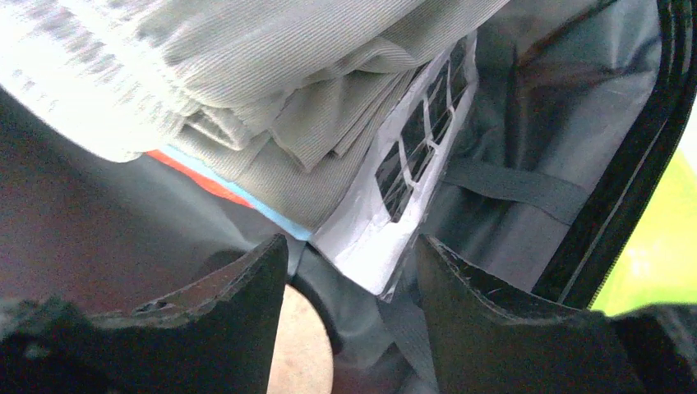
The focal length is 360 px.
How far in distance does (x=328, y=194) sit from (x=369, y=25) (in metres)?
0.067

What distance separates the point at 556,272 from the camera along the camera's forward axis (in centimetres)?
17.8

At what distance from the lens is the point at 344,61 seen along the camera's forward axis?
0.431ft

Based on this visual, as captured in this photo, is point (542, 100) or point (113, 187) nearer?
point (113, 187)

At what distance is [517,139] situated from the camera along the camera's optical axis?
0.238 metres

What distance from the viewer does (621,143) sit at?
0.683 ft

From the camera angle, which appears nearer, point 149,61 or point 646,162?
point 149,61

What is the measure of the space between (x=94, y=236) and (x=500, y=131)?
0.242m

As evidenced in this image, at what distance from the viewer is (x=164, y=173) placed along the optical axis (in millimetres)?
167

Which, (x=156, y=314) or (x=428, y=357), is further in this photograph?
(x=428, y=357)

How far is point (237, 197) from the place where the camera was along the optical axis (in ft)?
0.542

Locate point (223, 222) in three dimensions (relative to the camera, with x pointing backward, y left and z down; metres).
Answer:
(-0.178, 0.064, 0.013)

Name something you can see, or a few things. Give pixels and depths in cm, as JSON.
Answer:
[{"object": "disc", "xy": [300, 345], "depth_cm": 17.5}, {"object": "white packet", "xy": [412, 172], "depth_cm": 20.3}, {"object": "lime-green tub", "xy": [658, 263], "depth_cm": 36.7}]

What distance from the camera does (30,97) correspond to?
0.097 meters

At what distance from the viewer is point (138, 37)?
102mm

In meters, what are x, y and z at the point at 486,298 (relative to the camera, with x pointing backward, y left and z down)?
(-0.079, -0.030, 0.023)

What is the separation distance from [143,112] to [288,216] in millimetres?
64

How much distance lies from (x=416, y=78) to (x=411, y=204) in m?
0.075
